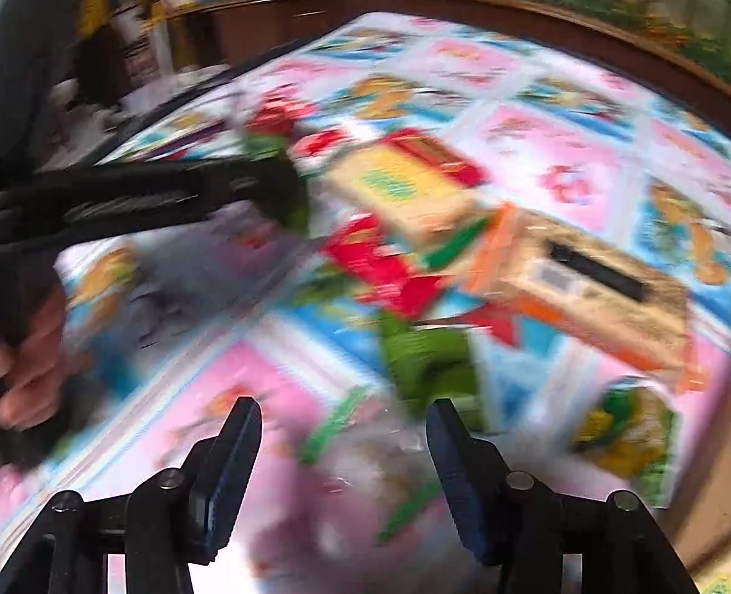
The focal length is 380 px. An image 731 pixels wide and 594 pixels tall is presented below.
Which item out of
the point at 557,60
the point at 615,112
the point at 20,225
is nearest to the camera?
the point at 20,225

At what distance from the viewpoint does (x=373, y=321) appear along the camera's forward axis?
0.580ft

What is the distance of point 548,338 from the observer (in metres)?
0.164

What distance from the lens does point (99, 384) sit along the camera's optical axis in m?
0.162

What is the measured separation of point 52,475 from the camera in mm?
128

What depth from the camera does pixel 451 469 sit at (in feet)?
0.295

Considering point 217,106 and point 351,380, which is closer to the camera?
point 351,380

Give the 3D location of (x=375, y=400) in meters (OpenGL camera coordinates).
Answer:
(0.005, -0.043, -0.154)

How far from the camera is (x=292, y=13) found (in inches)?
44.96

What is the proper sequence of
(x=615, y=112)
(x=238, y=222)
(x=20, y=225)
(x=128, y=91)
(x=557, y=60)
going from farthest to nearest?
(x=128, y=91), (x=557, y=60), (x=615, y=112), (x=238, y=222), (x=20, y=225)

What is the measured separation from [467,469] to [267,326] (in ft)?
0.406

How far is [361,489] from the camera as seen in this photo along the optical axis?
131 millimetres

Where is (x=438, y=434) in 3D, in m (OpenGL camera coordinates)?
(0.021, -0.040, -0.104)

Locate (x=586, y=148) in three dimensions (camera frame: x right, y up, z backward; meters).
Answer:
(0.186, 0.123, -0.260)

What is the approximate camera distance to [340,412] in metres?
0.151

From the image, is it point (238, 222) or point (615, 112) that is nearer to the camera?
point (238, 222)

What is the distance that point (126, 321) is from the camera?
186 mm

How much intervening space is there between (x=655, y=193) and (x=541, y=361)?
198 millimetres

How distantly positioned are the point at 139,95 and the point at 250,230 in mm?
3418

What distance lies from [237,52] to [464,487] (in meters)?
1.793

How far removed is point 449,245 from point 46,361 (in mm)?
192

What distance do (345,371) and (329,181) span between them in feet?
0.382

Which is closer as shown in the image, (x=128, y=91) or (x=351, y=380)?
(x=351, y=380)
